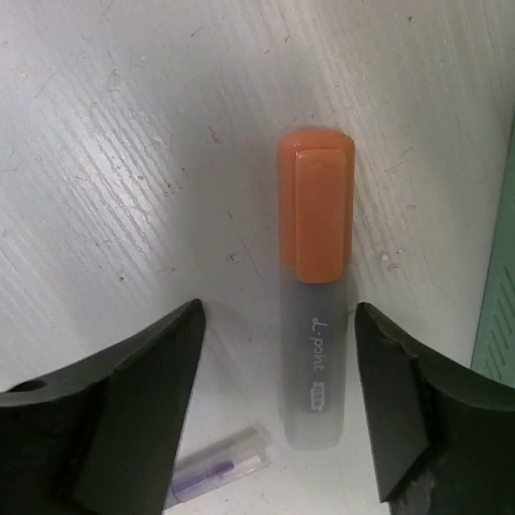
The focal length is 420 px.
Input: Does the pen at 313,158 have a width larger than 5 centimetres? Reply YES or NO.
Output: NO
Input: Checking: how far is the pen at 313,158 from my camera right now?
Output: About 4.7 inches.
